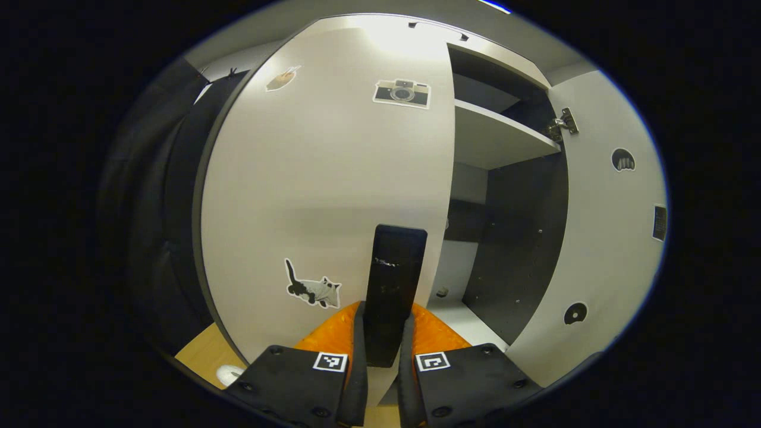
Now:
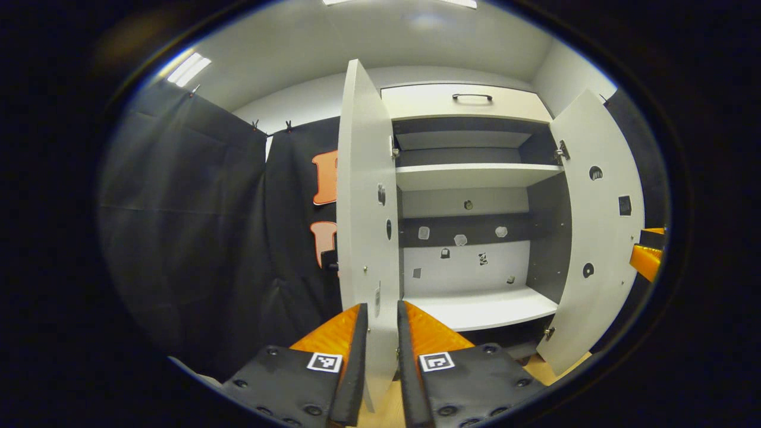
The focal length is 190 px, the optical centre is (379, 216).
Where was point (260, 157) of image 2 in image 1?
[188, 102]
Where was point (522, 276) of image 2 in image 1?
[459, 290]
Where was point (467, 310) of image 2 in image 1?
hidden
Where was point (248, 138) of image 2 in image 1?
[187, 85]
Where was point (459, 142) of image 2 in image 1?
hidden
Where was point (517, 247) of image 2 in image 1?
[459, 249]
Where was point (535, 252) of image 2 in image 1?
[483, 262]
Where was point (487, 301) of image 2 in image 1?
hidden
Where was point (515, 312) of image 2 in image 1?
hidden
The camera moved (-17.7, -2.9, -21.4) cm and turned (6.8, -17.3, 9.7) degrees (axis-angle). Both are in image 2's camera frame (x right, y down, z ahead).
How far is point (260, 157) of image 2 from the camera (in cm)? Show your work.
Match in image 1: (188, 102)
Lens distortion: too large to triangulate
Estimated depth: about 89.3 cm
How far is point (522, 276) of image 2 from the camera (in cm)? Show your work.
Match in image 1: (459, 290)
Lens distortion: too large to triangulate
Estimated depth: about 55.9 cm
